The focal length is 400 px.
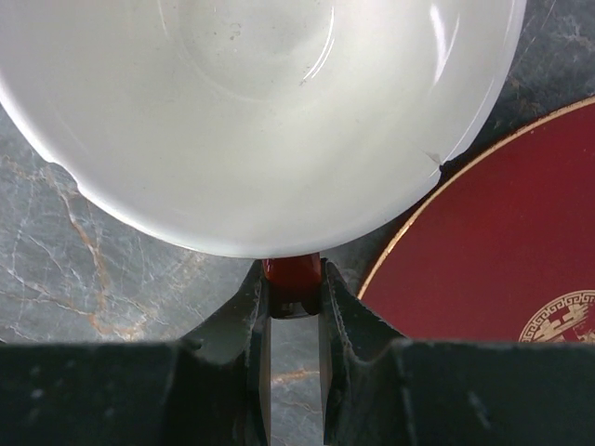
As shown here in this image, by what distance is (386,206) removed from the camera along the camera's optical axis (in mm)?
103

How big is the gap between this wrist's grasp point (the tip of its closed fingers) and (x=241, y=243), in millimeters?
50

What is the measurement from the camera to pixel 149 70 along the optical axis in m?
0.12

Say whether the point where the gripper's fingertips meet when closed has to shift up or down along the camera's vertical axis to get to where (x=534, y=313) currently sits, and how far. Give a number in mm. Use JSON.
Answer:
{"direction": "down", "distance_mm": 36}

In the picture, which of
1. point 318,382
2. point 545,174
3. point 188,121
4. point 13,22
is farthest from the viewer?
point 318,382

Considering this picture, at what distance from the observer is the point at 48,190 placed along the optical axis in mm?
192

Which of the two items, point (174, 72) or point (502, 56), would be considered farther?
point (174, 72)

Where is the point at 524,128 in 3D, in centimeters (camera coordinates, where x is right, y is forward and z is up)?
(9.7, 16.9, 4.0)

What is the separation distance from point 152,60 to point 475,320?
0.698 ft

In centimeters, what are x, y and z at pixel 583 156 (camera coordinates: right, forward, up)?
(14.4, 19.9, 3.4)

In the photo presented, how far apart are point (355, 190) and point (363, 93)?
38 mm

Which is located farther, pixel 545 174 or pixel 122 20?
pixel 545 174

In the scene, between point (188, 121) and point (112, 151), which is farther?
point (188, 121)

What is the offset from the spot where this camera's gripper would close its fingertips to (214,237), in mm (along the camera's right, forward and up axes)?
(-22, -47, 14)

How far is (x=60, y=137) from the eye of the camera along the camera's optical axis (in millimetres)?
88

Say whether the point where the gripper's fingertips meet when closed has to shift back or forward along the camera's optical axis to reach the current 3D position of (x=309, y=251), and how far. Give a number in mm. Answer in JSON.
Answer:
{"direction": "back", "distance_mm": 42}

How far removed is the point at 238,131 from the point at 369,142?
0.04m

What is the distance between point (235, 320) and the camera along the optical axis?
0.294ft

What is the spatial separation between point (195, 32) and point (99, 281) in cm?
13.6

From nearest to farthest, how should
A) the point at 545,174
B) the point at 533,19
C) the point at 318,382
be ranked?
the point at 533,19, the point at 545,174, the point at 318,382

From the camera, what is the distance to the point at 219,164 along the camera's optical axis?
11.9cm

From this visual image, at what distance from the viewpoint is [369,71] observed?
0.13 meters

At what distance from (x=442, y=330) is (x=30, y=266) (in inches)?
8.93

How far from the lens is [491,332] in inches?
9.33

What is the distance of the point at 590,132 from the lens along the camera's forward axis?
0.638 ft

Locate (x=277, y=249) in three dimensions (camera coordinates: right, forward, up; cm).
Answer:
(-0.5, 10.5, -0.7)

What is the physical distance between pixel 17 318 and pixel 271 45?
193mm
